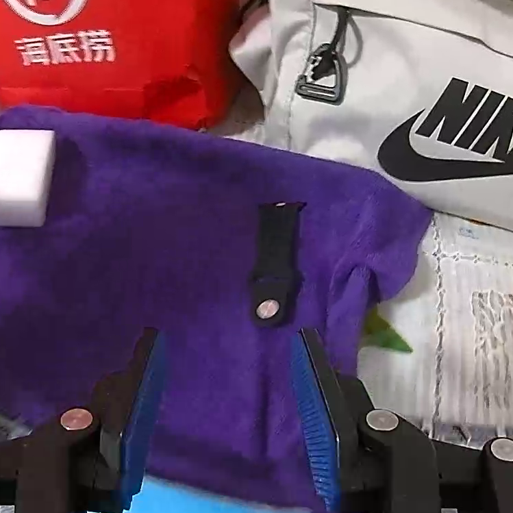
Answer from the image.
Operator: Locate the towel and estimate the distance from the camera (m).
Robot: (118, 273), 0.26 meters
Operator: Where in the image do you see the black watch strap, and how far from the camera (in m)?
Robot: (279, 260), 0.26 meters
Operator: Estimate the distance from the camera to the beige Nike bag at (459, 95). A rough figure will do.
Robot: about 0.22 meters
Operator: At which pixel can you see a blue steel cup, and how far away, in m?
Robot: no blue steel cup visible
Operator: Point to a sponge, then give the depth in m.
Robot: (16, 175), 0.28 meters
